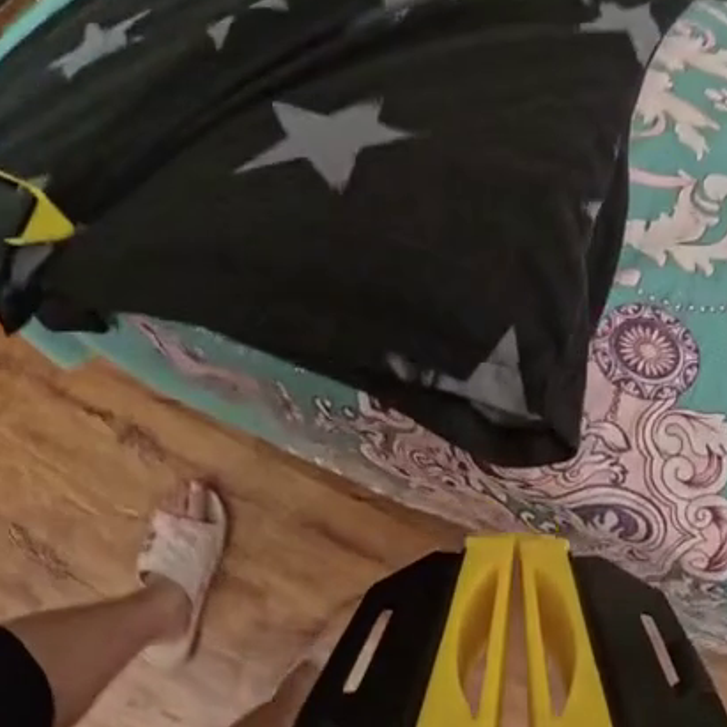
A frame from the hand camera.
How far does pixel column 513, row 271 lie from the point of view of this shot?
207 mm
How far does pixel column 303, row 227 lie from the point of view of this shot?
249 mm
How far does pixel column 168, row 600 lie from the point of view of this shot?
766 mm
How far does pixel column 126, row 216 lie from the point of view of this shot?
279 mm
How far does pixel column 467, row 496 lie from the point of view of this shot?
294 mm
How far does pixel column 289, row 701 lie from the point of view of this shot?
617 mm
